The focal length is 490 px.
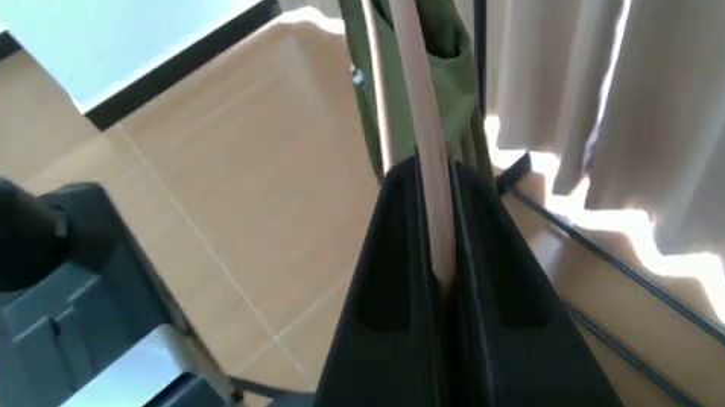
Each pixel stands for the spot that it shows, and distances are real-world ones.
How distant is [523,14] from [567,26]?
0.311ft

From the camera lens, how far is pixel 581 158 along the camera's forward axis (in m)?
1.08

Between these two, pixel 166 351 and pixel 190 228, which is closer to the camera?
pixel 166 351

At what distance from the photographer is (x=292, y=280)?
1315 mm

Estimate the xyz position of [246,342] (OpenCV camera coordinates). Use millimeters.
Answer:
(-288, 348, 1266)

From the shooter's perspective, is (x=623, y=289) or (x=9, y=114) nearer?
(x=623, y=289)

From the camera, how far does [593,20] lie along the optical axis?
2.536 feet

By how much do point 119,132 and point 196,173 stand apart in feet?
1.41

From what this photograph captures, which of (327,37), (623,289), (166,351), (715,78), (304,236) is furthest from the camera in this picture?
(327,37)

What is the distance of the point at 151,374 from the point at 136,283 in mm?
89

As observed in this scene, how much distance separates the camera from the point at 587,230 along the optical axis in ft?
3.68

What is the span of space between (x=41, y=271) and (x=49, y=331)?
0.05 meters

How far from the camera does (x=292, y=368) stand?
1195 millimetres

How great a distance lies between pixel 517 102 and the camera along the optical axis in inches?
42.30

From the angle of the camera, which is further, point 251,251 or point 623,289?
point 251,251

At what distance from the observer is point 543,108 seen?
3.342ft

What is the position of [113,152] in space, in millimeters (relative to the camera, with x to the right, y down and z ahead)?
(-864, -178, 1773)

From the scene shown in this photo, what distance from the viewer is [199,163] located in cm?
162.9

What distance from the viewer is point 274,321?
4.179 ft

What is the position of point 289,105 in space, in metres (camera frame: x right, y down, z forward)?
(-0.236, -0.321, 1.631)

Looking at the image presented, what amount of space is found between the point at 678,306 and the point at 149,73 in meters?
1.78

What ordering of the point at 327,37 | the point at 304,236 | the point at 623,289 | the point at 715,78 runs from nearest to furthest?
the point at 715,78 < the point at 623,289 < the point at 304,236 < the point at 327,37

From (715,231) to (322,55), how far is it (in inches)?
50.16
